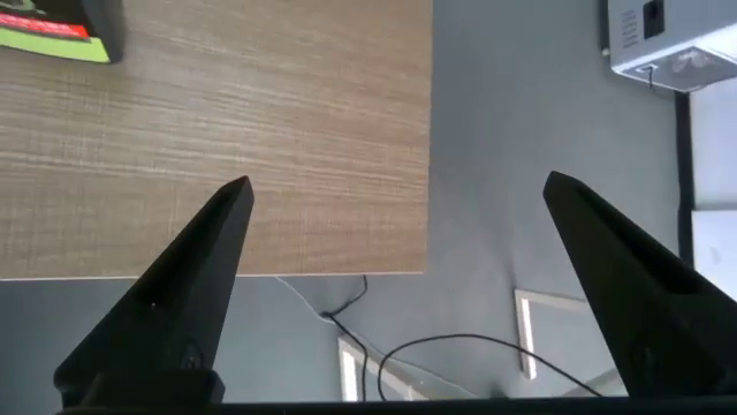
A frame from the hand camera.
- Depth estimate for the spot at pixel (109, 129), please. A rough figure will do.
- around 0.22 meters
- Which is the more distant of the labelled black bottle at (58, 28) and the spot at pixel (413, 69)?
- the spot at pixel (413, 69)
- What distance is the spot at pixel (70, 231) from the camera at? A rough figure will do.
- around 0.21 meters
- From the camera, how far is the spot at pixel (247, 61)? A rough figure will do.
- around 0.26 meters
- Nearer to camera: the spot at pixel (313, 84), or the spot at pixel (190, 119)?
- the spot at pixel (190, 119)
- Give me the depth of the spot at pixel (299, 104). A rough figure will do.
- around 0.28 meters
